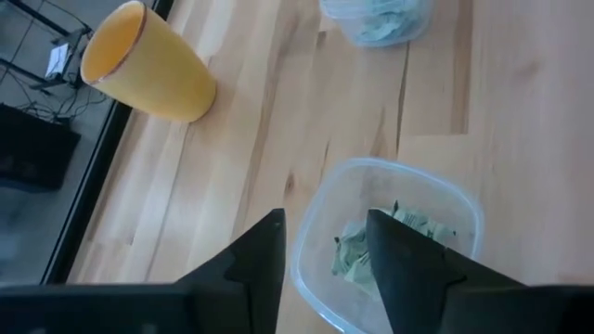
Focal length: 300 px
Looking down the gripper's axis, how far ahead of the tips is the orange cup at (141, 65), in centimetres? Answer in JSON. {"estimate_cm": 16.6}
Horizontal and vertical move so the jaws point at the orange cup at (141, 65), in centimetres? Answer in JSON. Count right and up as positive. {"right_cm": -14.3, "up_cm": 5.3}
